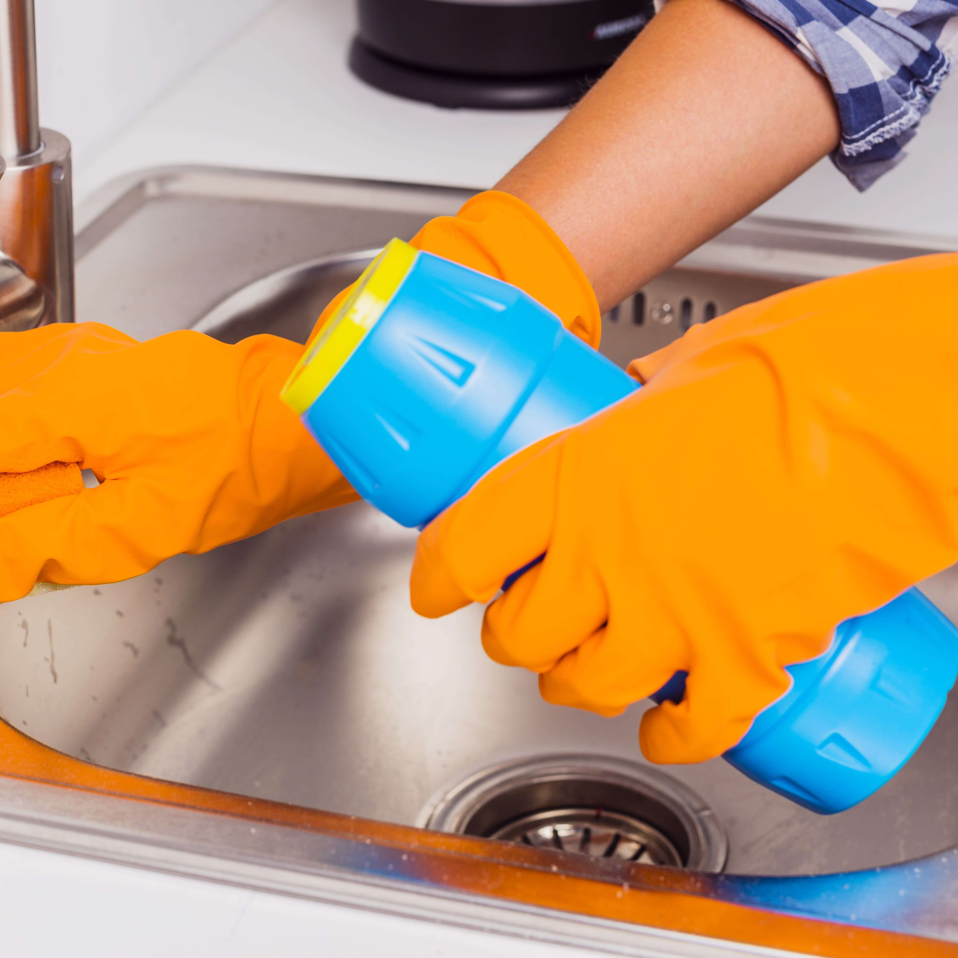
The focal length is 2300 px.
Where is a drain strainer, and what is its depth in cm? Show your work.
Pixel: (586, 810)
Edge pixels: (431, 803), (722, 829)
Span in pixels = sqrt((722 - 431)^2 + (829 - 803)^2) = 292 px
True span: about 10.6 cm
Depth = focal length * true span / span in pixels = 2300 * 10.6 / 292 = 83.5 cm
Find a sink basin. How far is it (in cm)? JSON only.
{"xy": [433, 699], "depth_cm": 87.1}
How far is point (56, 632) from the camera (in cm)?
76.4
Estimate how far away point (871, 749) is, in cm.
62.7
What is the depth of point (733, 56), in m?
0.815
